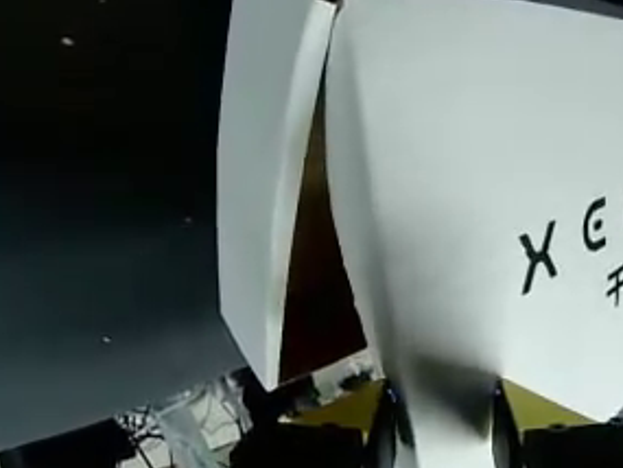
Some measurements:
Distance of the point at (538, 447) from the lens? I'd say 70 mm.
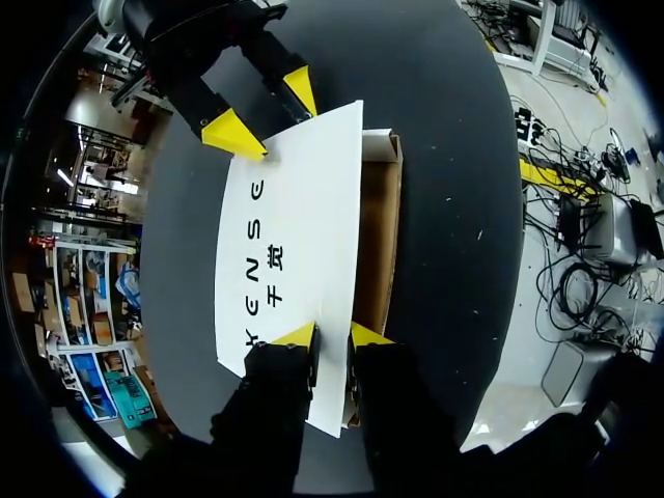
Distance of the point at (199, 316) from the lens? I'd say 243 mm.
